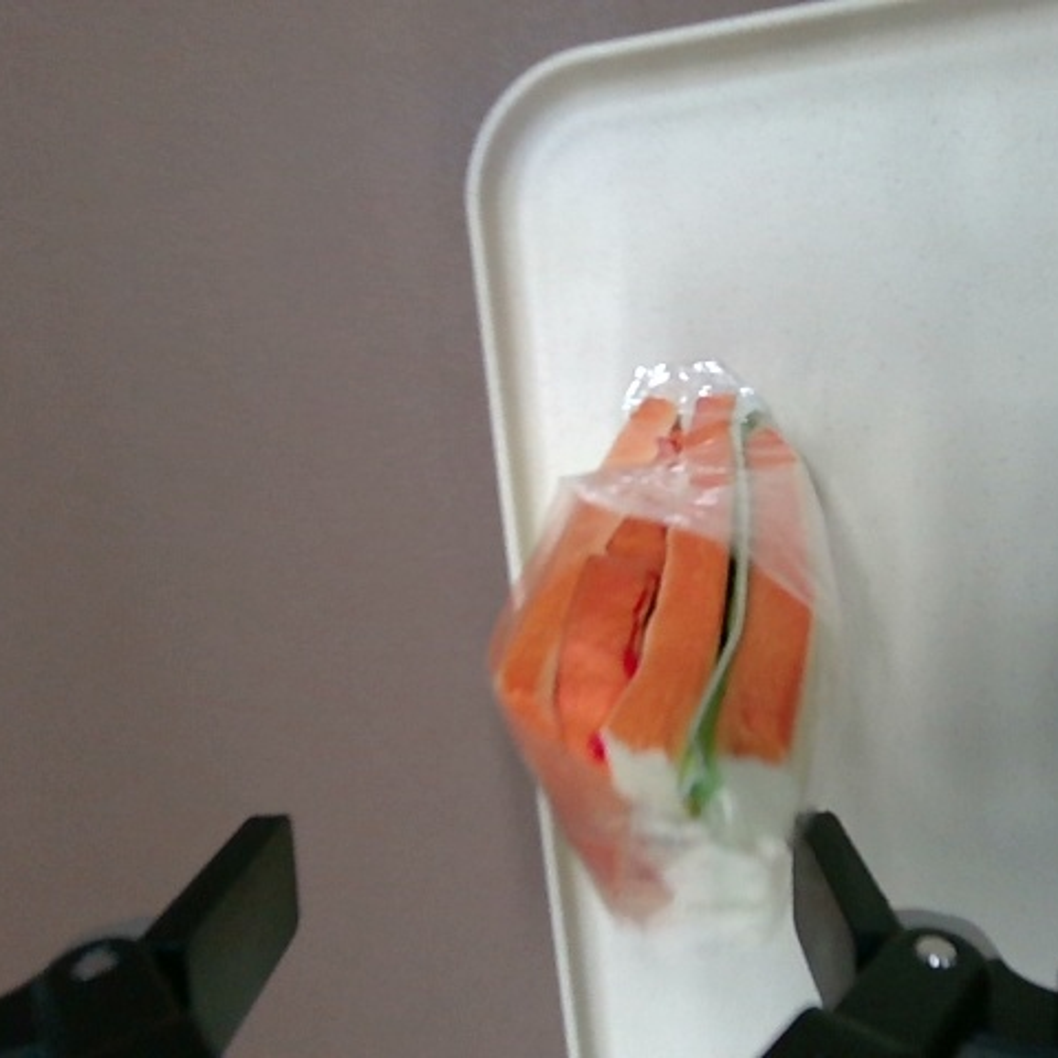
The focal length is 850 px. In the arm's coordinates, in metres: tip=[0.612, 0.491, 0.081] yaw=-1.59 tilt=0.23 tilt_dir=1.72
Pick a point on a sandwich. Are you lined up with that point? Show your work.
Sandwich: pixel (673, 660)
Where the gripper would land: (557, 811)
Error right in the picture ≈ 0.022 m
Error up in the picture ≈ 0.032 m
Picture right, in the arm's axes = (cos(yaw), sin(yaw)) = (cos(-1.59), sin(-1.59)) = (-0.019, -1.000)
Picture up, in the arm's axes = (-sin(yaw), cos(yaw)) = (1.000, -0.019)
Move = error right · picture right + error up · picture up = 0.022 · (-0.019, -1.000) + 0.032 · (1.000, -0.019) = (0.032, -0.023) m
Goal = tip + move = (0.612, 0.491) + (0.032, -0.023) = (0.644, 0.468) m
Distance to move = √(0.032² + (-0.023)²) = 0.039 m
Lined up (within 0.02 m)? 0.039 ≥ 0.02, so no
